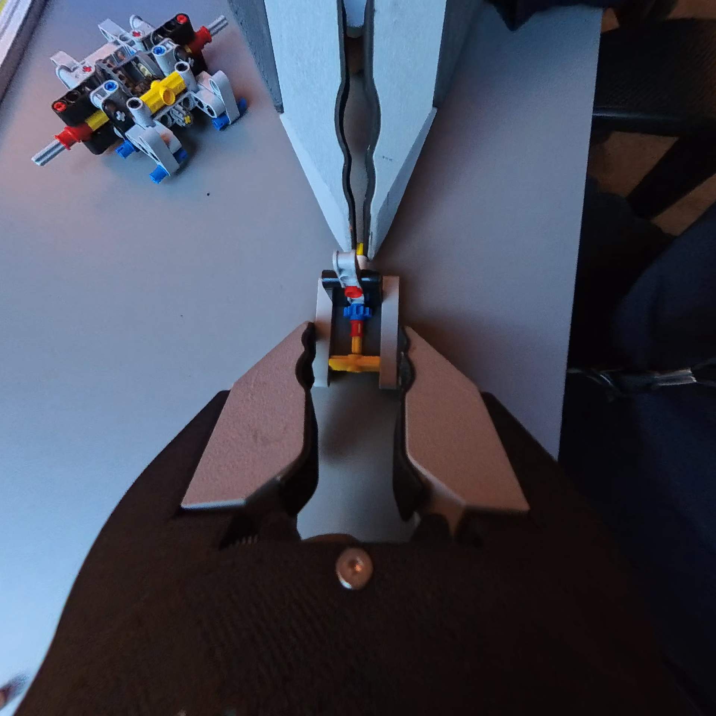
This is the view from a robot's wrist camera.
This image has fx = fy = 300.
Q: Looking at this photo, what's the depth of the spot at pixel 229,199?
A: 16.8 centimetres
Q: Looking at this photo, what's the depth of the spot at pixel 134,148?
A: 16.5 centimetres
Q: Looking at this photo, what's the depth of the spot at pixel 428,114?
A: 11.6 centimetres
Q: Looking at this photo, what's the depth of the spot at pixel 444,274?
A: 16.2 centimetres
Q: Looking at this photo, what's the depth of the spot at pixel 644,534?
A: 17.6 centimetres
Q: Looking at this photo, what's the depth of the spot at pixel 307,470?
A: 7.3 centimetres
